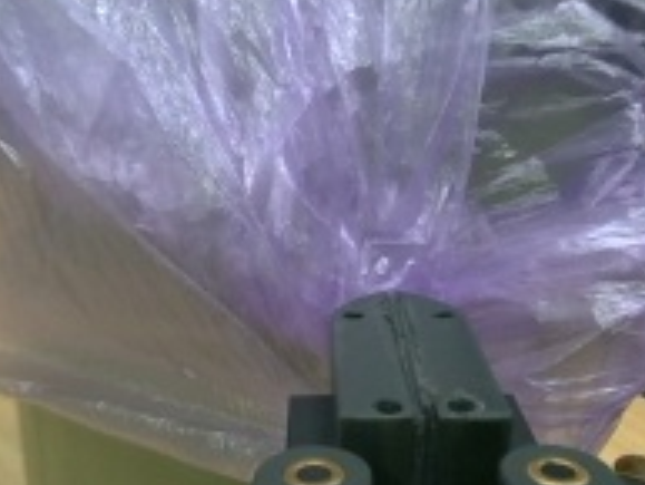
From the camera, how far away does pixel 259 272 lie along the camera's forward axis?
4.81 inches

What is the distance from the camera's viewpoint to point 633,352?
0.468 ft

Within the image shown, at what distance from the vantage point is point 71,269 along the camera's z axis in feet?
0.419

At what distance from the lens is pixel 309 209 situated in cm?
13.1

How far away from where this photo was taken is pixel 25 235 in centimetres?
13.0

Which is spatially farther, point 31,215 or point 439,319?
point 31,215

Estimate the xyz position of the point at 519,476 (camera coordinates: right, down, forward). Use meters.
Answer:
(0.019, 0.022, 0.067)

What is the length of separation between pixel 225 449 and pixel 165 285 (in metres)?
0.034

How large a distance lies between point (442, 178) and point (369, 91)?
0.022 meters

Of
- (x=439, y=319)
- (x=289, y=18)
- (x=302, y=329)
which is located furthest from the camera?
(x=289, y=18)

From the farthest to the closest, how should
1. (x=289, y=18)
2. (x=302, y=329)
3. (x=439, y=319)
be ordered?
(x=289, y=18) → (x=302, y=329) → (x=439, y=319)

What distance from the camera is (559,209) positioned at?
0.153 m

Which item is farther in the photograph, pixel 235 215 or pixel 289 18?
pixel 289 18

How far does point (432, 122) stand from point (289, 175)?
34 mm

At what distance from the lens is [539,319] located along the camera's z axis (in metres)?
0.135

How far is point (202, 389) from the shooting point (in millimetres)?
132

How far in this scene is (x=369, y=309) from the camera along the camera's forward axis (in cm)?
11.2

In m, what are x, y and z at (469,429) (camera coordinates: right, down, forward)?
(0.016, 0.020, 0.076)

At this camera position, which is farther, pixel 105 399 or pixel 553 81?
pixel 553 81

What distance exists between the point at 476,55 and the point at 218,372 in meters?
0.084

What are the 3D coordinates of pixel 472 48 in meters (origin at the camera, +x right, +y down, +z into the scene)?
(0.032, -0.040, 0.155)

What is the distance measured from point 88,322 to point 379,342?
6.3 cm

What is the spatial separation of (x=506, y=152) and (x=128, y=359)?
0.087 meters
